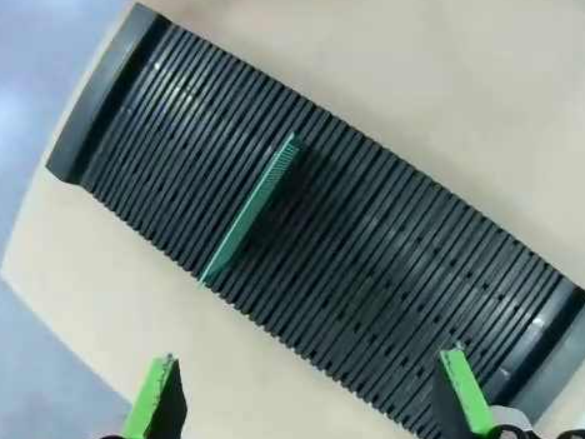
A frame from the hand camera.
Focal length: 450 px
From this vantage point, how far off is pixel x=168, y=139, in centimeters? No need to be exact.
Roughly 38 cm.

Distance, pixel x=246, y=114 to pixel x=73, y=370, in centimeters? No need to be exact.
My estimate is 151 cm.

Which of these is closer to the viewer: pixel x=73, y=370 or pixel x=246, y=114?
Should be pixel x=246, y=114.

